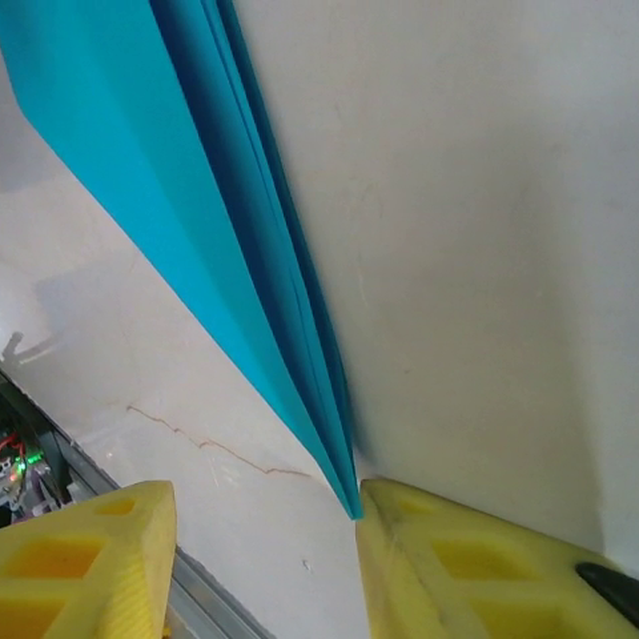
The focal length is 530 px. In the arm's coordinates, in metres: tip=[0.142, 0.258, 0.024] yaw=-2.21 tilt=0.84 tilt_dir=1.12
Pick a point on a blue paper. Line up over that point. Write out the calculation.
Blue paper: pixel (169, 140)
Where the gripper would land: (325, 461)
Error right in the image ≈ -0.039 m
Error up in the image ≈ 0.054 m
Image right, in the arm's axes = (cos(yaw), sin(yaw)) = (cos(-2.21), sin(-2.21)) = (-0.597, -0.803)
Image up, in the arm's axes = (-sin(yaw), cos(yaw)) = (0.803, -0.597)
Move = error right × image right + error up × image up = -0.039 × (-0.597, -0.803) + 0.054 × (0.803, -0.597) = (0.067, -0.001) m
Target = tip + move = (0.142, 0.258) + (0.067, -0.001) = (0.209, 0.257) m
Distance to move = √(0.067² + (-0.001)²) = 0.067 m
Lined up already (within 0.02 m)? 0.067 ≥ 0.02, so no
